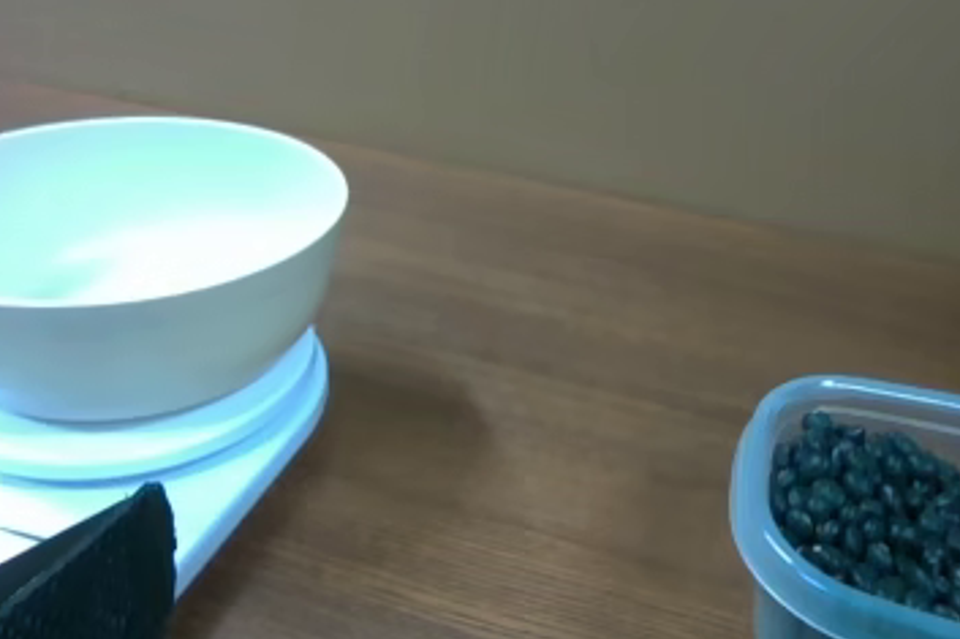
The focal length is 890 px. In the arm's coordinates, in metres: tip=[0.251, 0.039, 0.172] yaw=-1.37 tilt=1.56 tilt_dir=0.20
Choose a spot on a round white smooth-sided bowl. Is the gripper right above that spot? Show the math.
Round white smooth-sided bowl: pixel (96, 254)
Spot straight below the gripper: below the picture
Error right in the picture ≈ -0.218 m
Error up in the picture ≈ 0.279 m
Picture right, in the arm's axes = (cos(yaw), sin(yaw)) = (cos(-1.37), sin(-1.37)) = (0.199, -0.980)
Picture up, in the arm's axes = (-sin(yaw), cos(yaw)) = (0.980, 0.199)
Move = error right × picture right + error up × picture up = -0.218 × (0.199, -0.980) + 0.279 × (0.980, 0.199) = (0.230, 0.269) m
Target = tip + move = (0.251, 0.039) + (0.230, 0.269) = (0.481, 0.308) m
Length of the move = √(0.230² + 0.269²) = 0.354 m
Lined up (within 0.02 m)? 0.354 ≥ 0.02, so no
